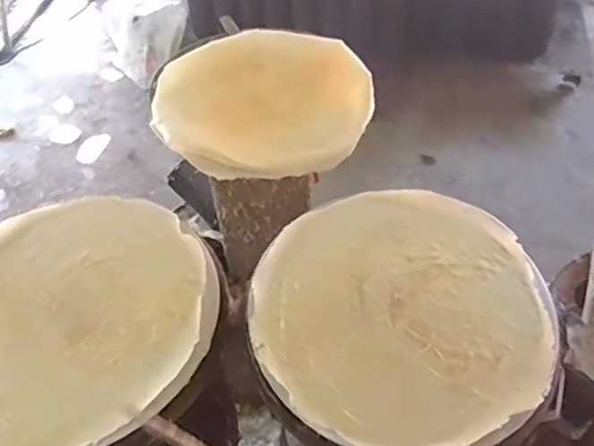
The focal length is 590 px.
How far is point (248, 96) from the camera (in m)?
0.984
